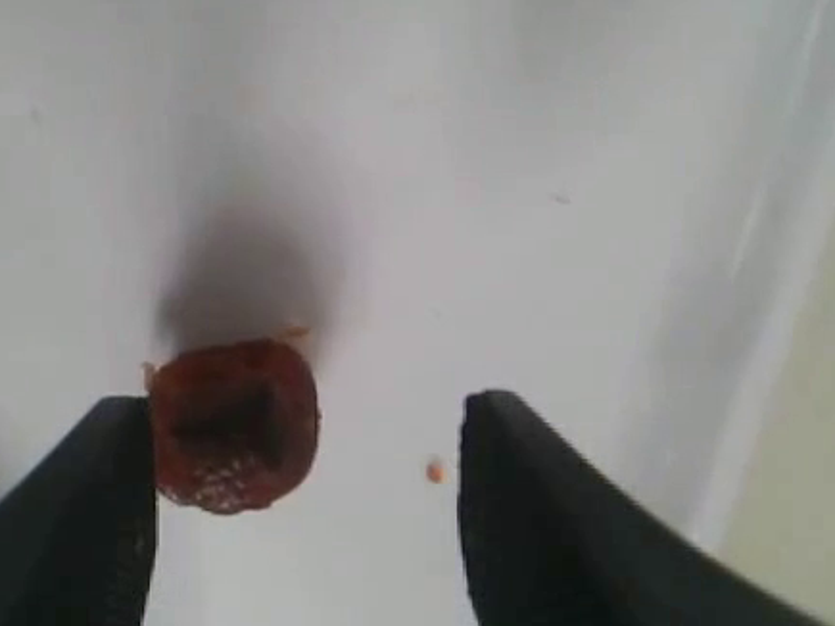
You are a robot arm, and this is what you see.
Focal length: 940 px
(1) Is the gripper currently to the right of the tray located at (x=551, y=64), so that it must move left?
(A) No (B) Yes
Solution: A
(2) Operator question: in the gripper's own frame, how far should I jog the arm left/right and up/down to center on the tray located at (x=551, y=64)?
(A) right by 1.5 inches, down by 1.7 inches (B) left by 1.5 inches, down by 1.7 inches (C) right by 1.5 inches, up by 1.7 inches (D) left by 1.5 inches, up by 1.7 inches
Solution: C
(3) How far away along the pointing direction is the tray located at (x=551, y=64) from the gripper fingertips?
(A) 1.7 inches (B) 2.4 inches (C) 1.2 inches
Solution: A
